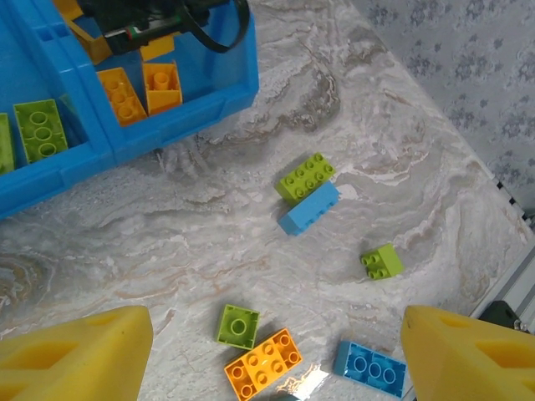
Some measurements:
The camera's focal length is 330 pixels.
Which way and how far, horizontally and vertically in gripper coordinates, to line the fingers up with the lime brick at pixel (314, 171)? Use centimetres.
right by 4.2 centimetres, down by 5.4 centimetres
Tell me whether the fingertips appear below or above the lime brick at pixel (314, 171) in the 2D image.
below
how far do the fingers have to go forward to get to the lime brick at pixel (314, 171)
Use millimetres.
269 millimetres
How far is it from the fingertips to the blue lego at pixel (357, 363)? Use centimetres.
25.9 centimetres
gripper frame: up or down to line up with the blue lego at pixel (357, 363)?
down
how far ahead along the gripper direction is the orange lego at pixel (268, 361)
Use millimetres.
124 millimetres
